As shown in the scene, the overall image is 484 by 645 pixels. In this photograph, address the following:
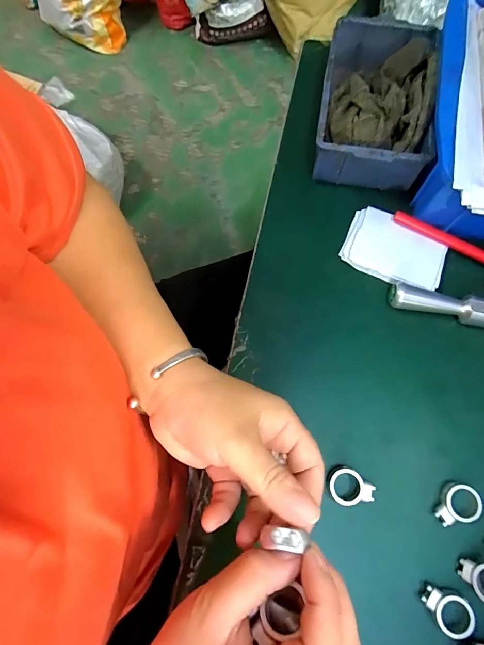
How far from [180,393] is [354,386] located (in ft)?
0.50

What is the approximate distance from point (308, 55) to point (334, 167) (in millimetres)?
160

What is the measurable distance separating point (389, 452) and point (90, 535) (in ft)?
0.70

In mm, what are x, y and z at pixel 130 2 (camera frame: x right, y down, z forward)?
(-430, -1229, 1380)

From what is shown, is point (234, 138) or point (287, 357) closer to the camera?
point (287, 357)

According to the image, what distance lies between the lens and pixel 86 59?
1410 millimetres

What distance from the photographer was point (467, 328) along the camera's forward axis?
30.0cm

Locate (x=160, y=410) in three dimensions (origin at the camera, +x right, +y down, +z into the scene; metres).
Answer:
(-0.048, 0.053, 0.214)

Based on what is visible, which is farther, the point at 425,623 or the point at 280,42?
the point at 280,42

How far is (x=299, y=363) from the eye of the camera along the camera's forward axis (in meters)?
0.30

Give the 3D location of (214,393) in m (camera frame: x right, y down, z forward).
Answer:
(-0.015, 0.041, 0.204)

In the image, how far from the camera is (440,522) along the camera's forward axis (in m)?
0.27

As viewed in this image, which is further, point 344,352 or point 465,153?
point 344,352

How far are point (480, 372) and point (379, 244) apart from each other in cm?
13.3

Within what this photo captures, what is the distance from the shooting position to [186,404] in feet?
0.66

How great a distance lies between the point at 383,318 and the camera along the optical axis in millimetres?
304

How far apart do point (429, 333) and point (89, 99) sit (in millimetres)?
1504

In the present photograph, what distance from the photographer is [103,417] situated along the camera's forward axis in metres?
0.20

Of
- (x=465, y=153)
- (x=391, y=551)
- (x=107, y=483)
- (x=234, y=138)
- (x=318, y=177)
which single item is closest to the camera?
(x=107, y=483)

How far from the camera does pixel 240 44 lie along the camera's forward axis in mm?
1277

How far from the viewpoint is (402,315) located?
12.00 inches

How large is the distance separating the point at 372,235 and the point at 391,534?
9.39 inches

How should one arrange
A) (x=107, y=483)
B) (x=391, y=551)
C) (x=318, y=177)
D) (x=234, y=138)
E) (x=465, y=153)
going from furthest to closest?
(x=234, y=138) > (x=318, y=177) > (x=391, y=551) > (x=465, y=153) > (x=107, y=483)
